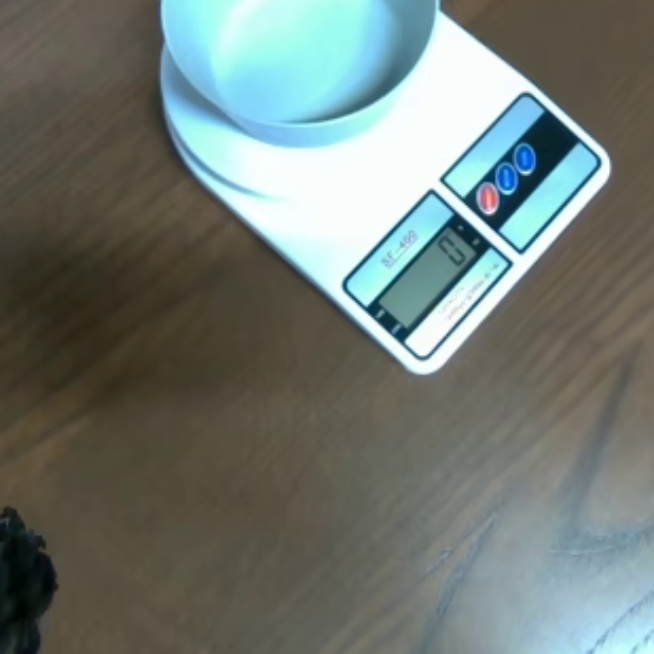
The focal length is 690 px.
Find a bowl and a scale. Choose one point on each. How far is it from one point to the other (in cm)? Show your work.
Bowl: pixel (299, 34), depth ~ 34.2 cm
Scale: pixel (506, 210), depth ~ 34.6 cm
Difference across the image ~ 13.6 cm
Depth difference = 34.6 - 34.2 = 0.4 cm
Distance = sqrt(difference across the image**2 + depth difference**2) = sqrt(13.6**2 + 0.4**2) = 13.6 cm
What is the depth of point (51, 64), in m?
0.38
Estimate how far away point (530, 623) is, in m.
0.32
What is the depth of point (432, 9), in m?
0.30
